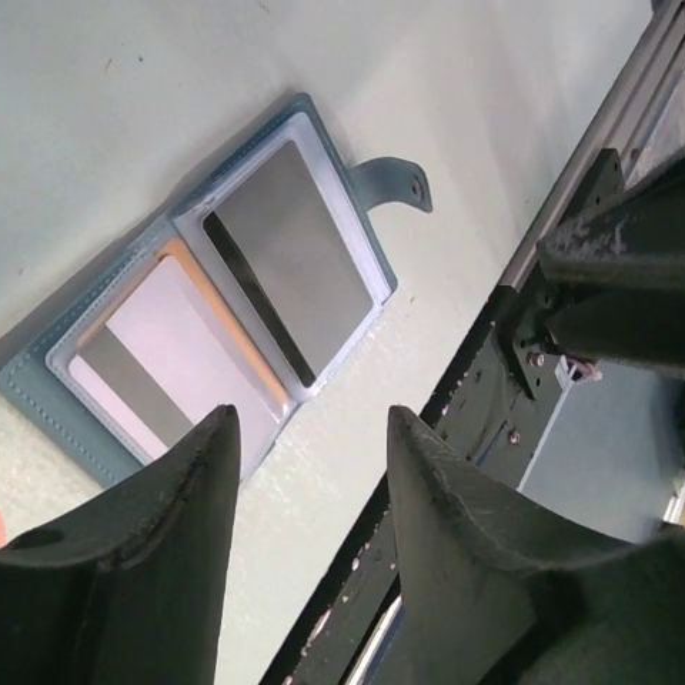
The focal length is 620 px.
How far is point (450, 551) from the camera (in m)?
0.075
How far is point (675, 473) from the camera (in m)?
0.744
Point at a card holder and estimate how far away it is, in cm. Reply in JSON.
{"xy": [224, 314], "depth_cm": 22.4}
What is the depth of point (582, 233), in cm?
16.4
